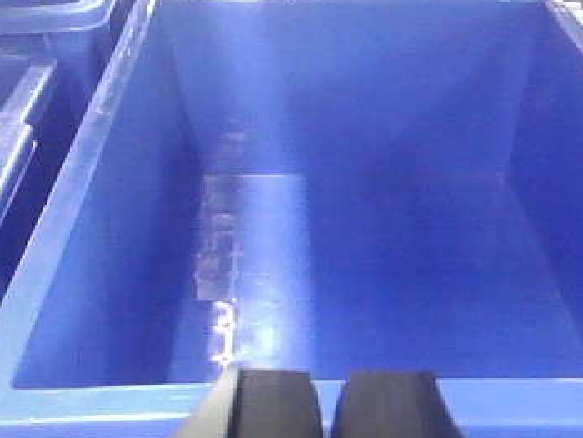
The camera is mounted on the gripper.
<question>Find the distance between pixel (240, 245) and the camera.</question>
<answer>676 mm</answer>
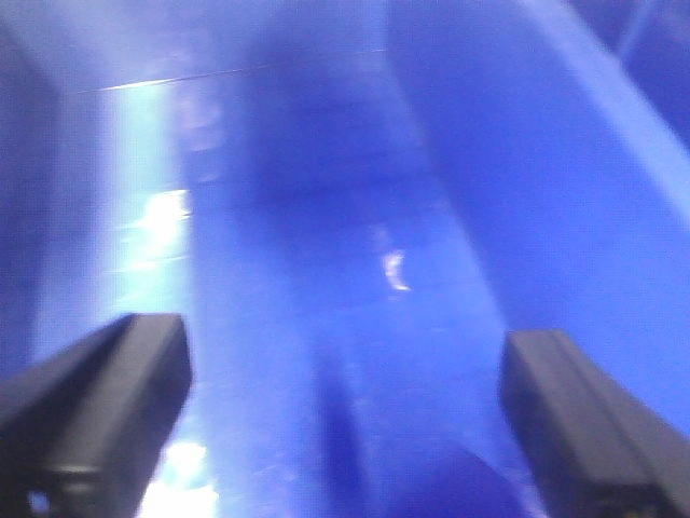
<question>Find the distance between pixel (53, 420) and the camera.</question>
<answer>77 mm</answer>
